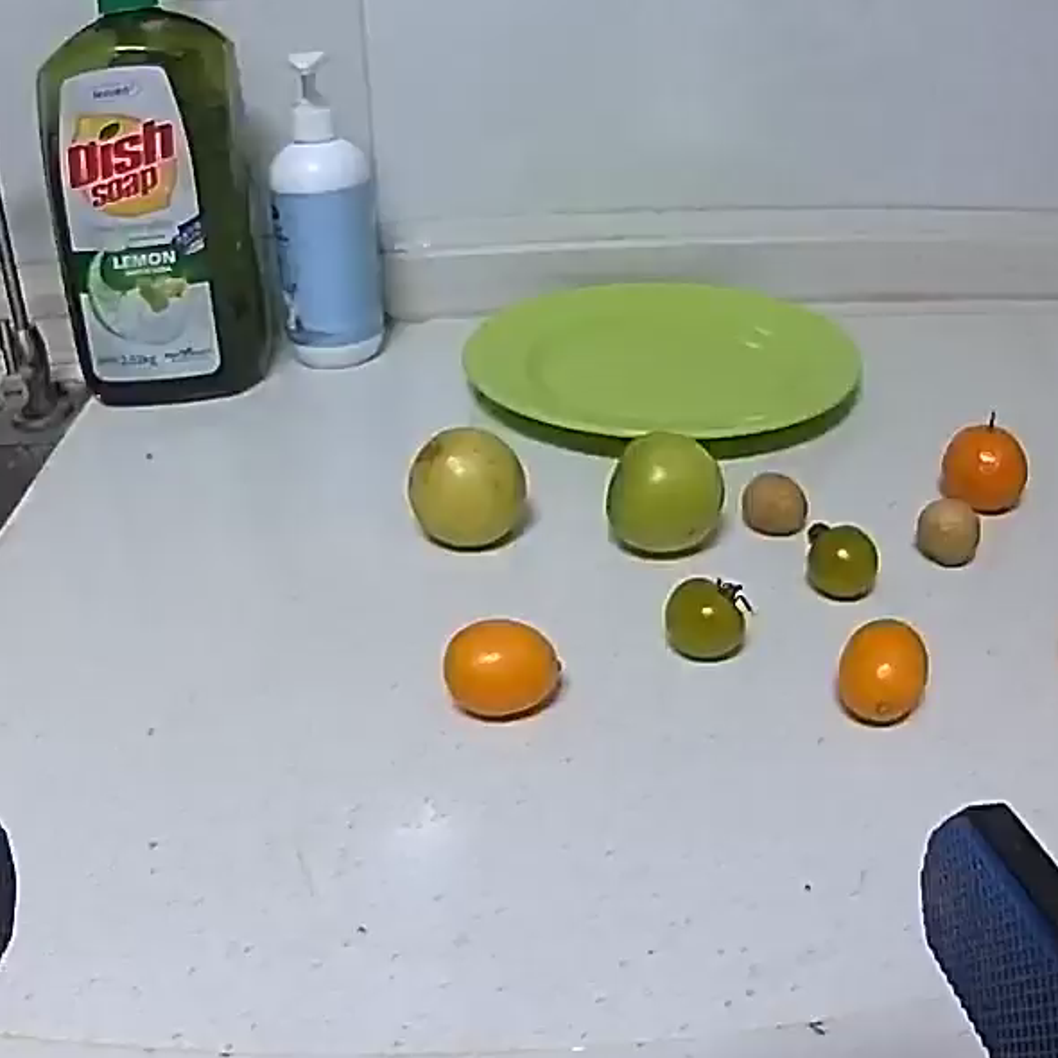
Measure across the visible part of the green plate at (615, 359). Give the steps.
True span ≈ 22.0 cm
Opposite edges: (465, 353), (859, 368)
Apparent span = sqrt((859 - 465)^2 + (368 - 353)^2) = 394 px
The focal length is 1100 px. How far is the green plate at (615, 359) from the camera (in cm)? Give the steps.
Depth = focal length * true span / apparent span = 1100 * 22.0 / 394 = 61.4 cm
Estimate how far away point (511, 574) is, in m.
0.46
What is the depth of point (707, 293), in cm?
68.6
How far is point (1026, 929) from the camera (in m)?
0.09
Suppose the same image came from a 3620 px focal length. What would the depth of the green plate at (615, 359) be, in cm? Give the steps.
Depth = focal length * true span / apparent span = 3620 * 22.0 / 394 = 202.1 cm
